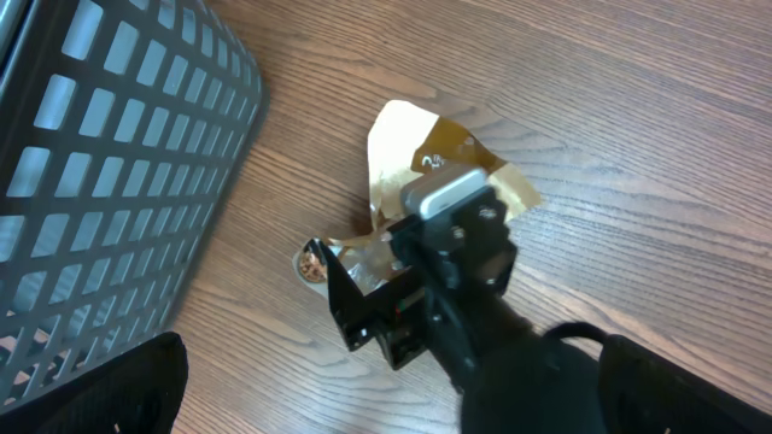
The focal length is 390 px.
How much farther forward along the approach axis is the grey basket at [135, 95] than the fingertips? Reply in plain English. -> The approach depth from the fingertips to the grey basket at [135, 95] is about 17 cm.
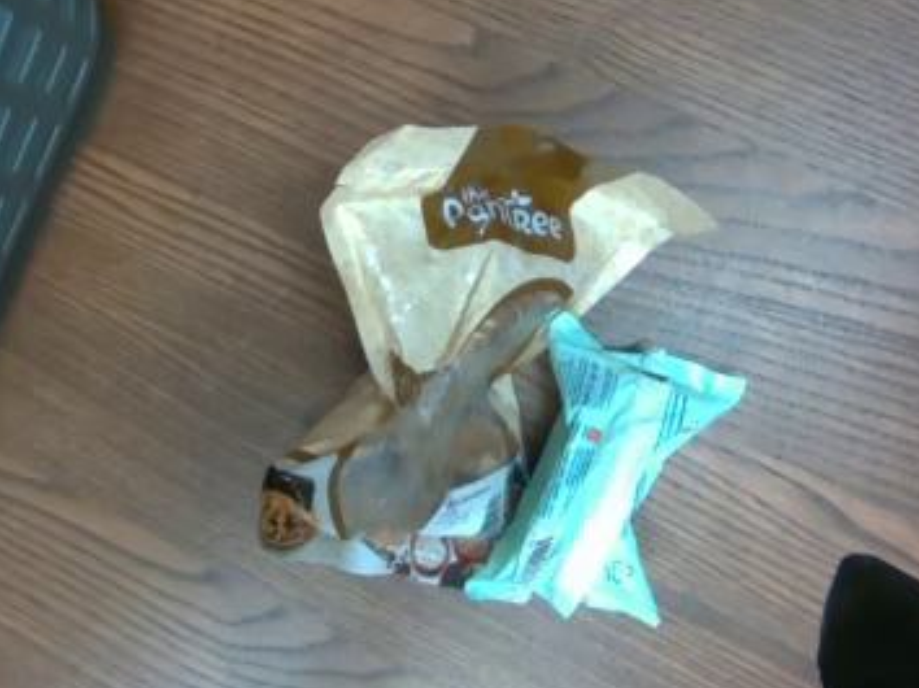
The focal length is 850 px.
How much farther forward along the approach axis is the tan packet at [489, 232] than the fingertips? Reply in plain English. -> The approach depth from the fingertips to the tan packet at [489, 232] is about 22 cm.
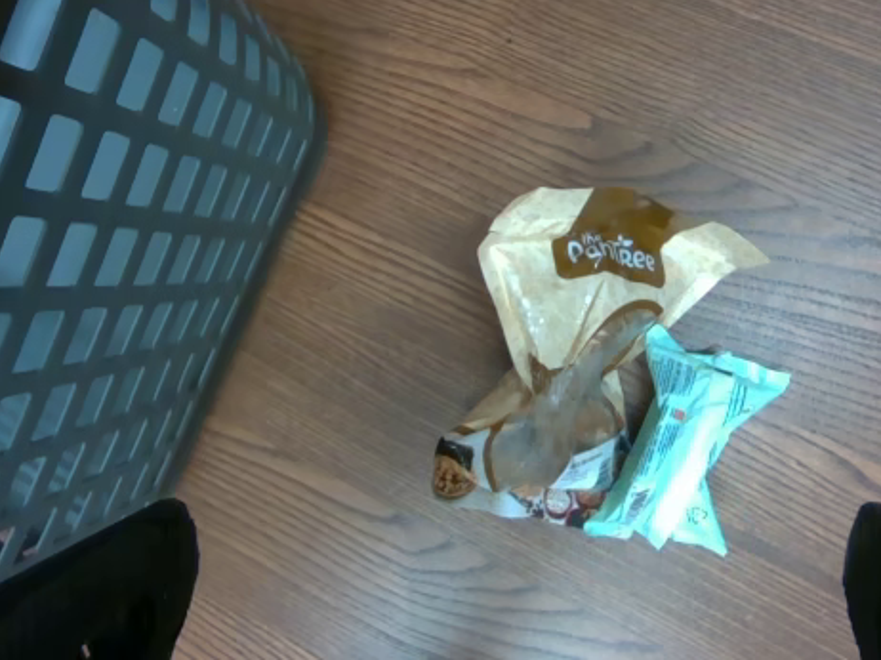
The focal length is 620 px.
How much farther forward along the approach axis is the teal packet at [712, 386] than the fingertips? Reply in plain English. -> The approach depth from the fingertips to the teal packet at [712, 386] is about 21 cm.
